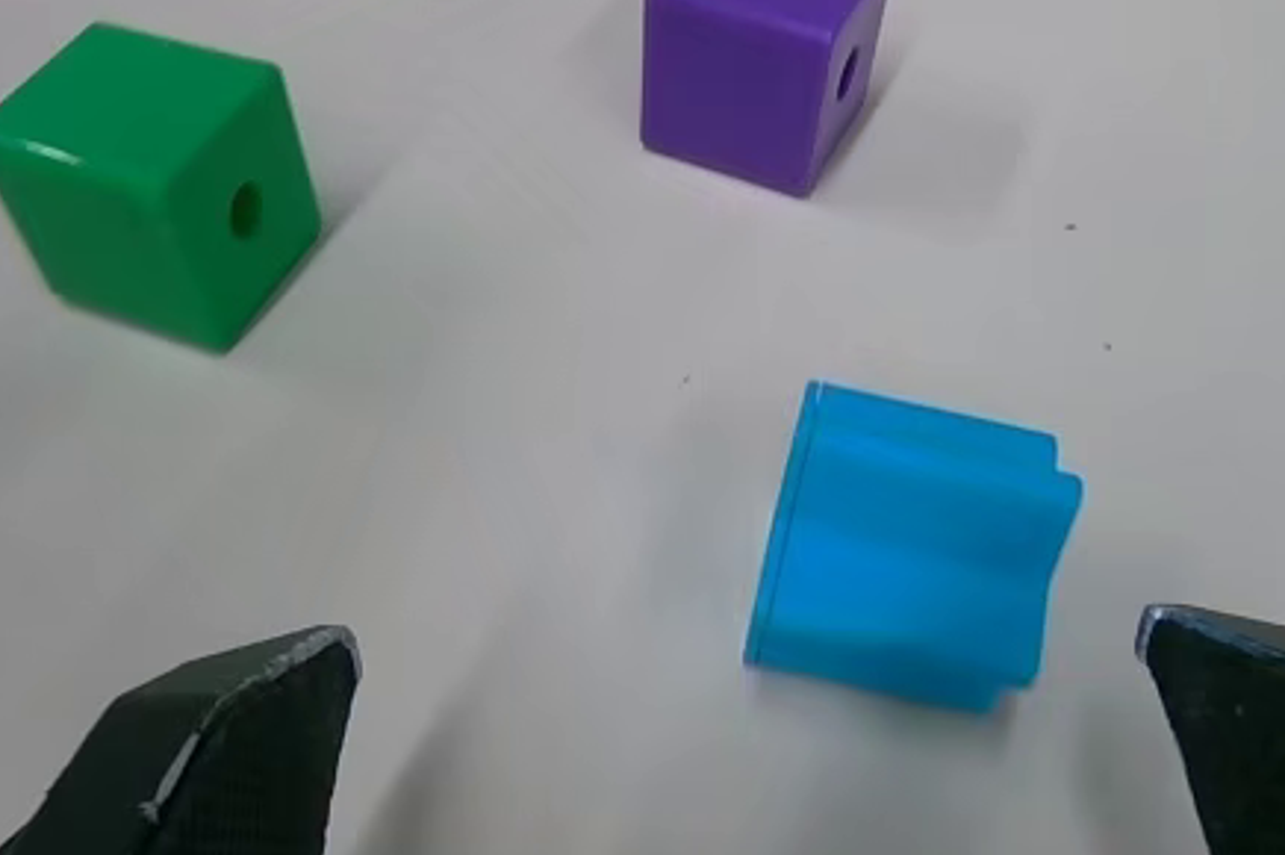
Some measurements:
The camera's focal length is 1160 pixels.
Query: Does the blue block measure less than 1 centimeter from side to side? (yes/no)
Result: No
